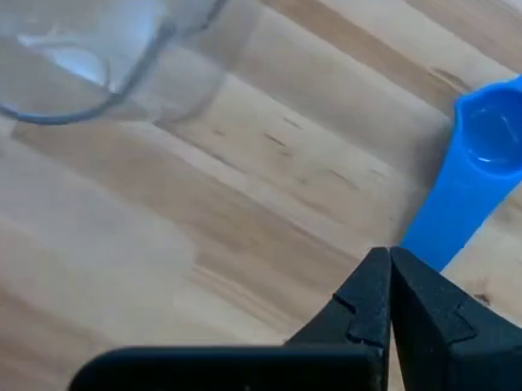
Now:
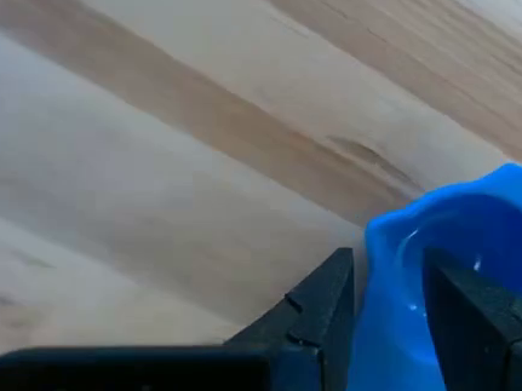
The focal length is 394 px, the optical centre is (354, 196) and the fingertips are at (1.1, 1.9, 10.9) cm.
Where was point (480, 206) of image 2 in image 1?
[508, 100]
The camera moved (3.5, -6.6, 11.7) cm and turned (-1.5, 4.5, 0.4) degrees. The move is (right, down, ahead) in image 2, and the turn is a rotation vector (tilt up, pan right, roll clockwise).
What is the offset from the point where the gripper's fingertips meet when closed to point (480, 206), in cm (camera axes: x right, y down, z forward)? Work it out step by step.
Same point in image 1: (508, 100)
Lens distortion: small
Without the rotation = (508, 100) rotated by (1.5, -4.5, -0.4) degrees = (474, 91)
Shift in y = 91 − 206 = -115 px
Pixels from centre = 91 − 196 = -105 px
Depth = (focal length × move down − pixels from centre × move ahead) / shift = (394 × (-6.6) − (-105) × 11.7) / (-115) = (-2600.4 − (-1228.5)) / (-115) = -1371.9 / (-115) = 11.9 cm
Right of the camera = (x − centre x) × depth / focal length = (480 − 354) × 11.9 / 394 = 3.8 cm
Down from the camera = (y − centre y) × depth / focal length = (206 − 196) × 11.9 / 394 = 0.3 cm
Offset = (right, down, depth) − fingertips = (3.8, 0.3, 11.9) − (1.1, 1.9, 10.9) = (2.7, -1.6, 1.0) cm
Between the fingers? maybe
